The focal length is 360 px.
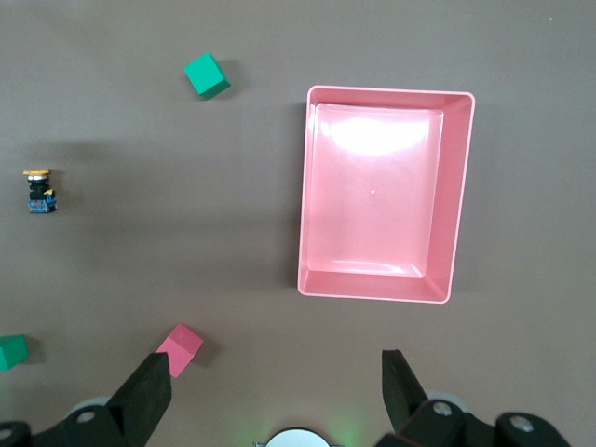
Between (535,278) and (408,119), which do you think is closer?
(408,119)

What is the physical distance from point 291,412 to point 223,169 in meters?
0.513

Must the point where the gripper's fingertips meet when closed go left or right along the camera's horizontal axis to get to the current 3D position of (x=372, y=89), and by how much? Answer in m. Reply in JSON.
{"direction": "right", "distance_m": 0.114}

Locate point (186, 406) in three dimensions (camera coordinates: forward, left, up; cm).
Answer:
(76.0, 24.1, -38.6)

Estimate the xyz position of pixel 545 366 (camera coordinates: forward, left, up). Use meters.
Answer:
(0.691, -0.474, -0.274)

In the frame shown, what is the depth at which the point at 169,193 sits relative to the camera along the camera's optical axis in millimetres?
671

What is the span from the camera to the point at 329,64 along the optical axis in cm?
61.0

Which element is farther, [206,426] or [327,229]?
[206,426]

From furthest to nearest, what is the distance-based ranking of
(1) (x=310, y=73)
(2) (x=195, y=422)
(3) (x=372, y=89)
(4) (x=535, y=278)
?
(2) (x=195, y=422) → (4) (x=535, y=278) → (1) (x=310, y=73) → (3) (x=372, y=89)

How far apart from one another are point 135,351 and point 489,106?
0.819m

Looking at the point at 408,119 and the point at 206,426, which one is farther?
the point at 206,426

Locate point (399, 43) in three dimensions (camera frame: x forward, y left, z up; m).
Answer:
(0.596, -0.166, 0.303)

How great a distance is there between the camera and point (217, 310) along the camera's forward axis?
71.2 centimetres

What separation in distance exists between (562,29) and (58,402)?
1.200m

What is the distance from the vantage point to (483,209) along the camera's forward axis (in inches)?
25.21

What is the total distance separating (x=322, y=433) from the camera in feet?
2.466

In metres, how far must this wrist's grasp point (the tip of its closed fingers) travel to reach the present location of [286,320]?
0.558

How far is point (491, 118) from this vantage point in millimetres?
610

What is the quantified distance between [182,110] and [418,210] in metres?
0.458

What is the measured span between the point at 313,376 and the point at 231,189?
1.336 ft

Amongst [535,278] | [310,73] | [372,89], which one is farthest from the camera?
[535,278]

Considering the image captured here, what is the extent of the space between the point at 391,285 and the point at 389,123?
28.2 centimetres

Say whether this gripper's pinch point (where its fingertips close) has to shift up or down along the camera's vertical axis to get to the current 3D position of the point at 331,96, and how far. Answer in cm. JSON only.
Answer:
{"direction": "up", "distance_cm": 26.1}

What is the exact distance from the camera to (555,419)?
2.332ft

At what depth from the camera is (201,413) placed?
0.761m

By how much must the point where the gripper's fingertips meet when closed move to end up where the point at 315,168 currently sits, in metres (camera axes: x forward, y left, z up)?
(0.478, -0.037, 0.161)

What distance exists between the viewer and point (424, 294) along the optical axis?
599mm
